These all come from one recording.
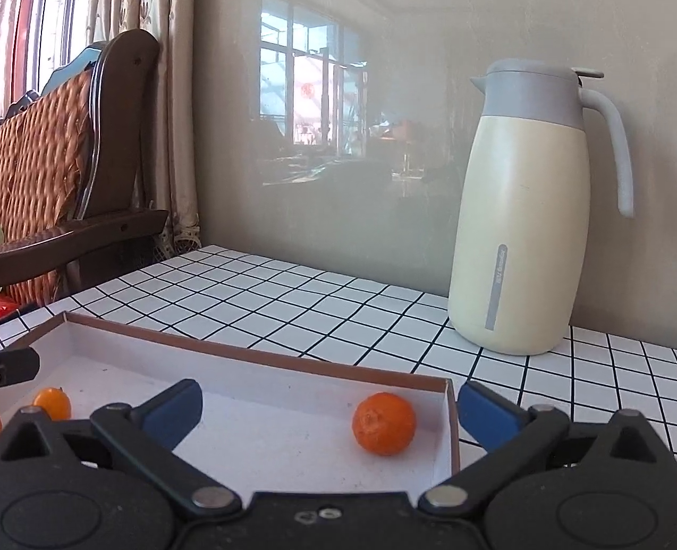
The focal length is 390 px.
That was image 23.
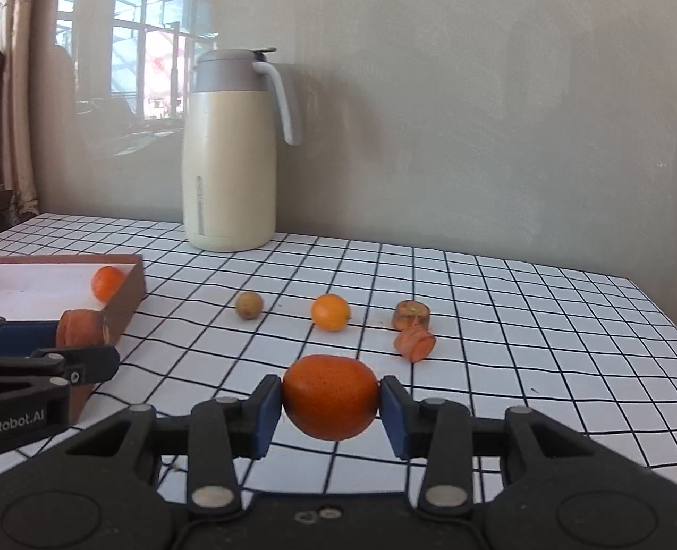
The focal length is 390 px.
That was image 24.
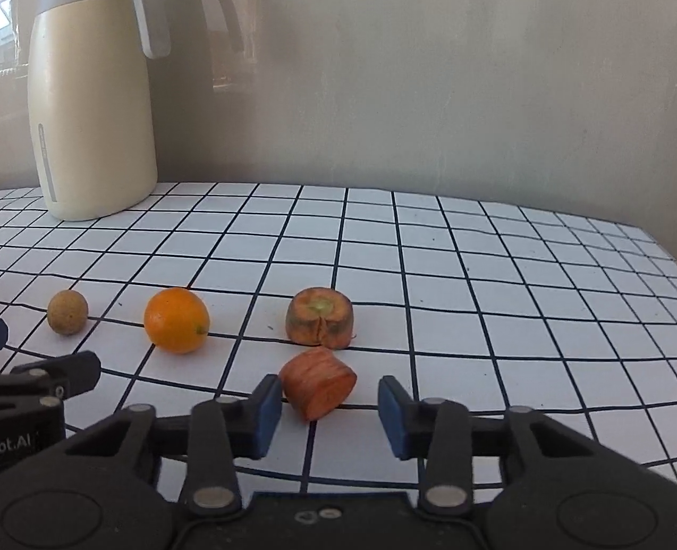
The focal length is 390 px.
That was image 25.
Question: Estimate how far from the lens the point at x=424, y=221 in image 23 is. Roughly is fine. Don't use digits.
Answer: twenty inches

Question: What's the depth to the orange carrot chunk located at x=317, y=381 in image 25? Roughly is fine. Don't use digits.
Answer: six inches

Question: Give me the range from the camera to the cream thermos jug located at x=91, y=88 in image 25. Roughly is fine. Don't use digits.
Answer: eleven inches

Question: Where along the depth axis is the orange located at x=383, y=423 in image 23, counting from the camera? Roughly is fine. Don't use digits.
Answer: nine inches

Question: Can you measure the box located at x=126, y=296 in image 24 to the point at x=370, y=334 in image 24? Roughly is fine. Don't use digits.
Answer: nine inches

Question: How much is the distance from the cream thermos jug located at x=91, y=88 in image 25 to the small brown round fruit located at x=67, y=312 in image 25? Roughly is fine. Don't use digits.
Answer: eight inches

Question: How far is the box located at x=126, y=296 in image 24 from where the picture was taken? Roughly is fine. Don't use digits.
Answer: thirteen inches

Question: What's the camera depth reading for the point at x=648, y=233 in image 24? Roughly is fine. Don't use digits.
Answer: twenty-one inches

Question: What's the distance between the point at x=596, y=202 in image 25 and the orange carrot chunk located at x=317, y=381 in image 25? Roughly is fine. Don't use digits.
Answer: seventeen inches

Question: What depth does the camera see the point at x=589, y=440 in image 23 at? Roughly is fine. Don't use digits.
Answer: three inches

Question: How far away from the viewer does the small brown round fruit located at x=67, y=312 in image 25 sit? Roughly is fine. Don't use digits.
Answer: seven inches

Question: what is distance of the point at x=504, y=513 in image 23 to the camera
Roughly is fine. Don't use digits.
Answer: two inches

